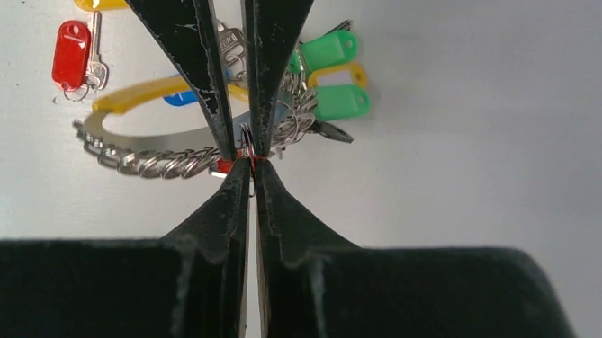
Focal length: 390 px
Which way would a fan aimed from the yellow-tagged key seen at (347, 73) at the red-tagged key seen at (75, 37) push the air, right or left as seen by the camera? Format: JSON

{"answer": "left"}

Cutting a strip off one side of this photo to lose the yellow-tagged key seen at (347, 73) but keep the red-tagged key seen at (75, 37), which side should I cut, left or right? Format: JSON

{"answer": "right"}

